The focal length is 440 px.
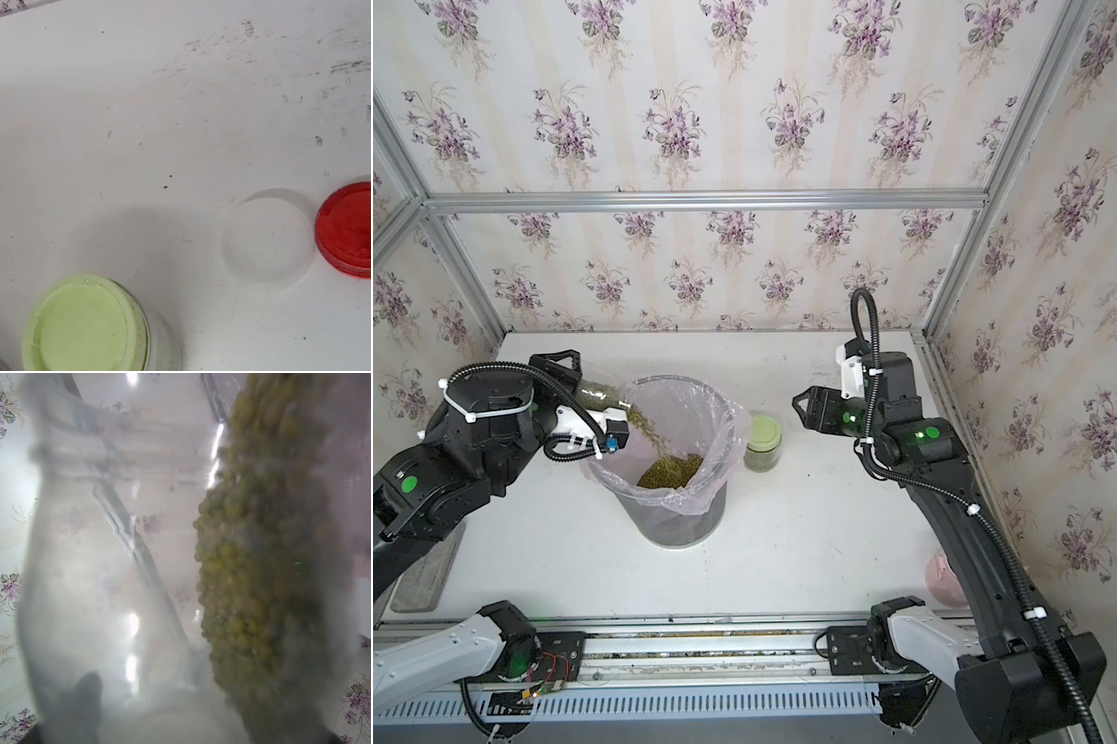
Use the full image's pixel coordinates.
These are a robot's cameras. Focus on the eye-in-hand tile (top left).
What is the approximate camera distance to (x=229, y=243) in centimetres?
37.5

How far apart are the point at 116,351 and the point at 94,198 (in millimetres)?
194

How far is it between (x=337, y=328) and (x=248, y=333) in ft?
0.190

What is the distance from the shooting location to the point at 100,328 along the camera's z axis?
26.2cm

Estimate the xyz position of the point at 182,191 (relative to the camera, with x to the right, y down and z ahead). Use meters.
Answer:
(-0.007, 0.006, 0.407)

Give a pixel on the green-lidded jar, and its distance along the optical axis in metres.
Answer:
(85, 342), 0.261 metres

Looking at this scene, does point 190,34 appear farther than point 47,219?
Yes

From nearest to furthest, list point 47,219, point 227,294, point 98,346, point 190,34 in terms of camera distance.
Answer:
point 98,346
point 227,294
point 47,219
point 190,34

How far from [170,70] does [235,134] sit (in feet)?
0.324

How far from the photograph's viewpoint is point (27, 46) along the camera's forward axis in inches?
20.98

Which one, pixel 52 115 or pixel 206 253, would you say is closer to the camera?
pixel 206 253

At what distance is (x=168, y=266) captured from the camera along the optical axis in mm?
380

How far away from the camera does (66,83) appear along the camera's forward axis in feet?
1.618

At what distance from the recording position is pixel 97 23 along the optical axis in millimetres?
518

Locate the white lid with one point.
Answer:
(266, 239)

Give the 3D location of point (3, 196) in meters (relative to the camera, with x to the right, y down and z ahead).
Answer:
(-0.198, 0.009, 0.450)

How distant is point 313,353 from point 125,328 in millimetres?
146

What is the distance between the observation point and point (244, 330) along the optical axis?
0.347 meters

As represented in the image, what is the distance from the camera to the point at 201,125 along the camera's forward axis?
0.430 m
